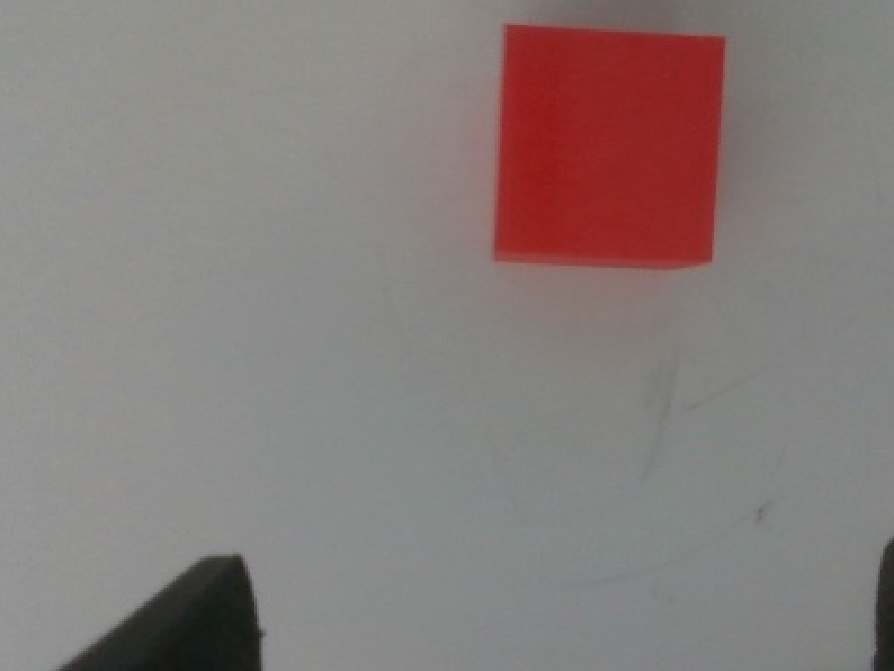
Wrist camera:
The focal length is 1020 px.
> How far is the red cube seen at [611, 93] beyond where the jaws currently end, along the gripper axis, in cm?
12.2 cm forward.
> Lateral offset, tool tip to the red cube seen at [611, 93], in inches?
Estimate: 0.4 in to the right.
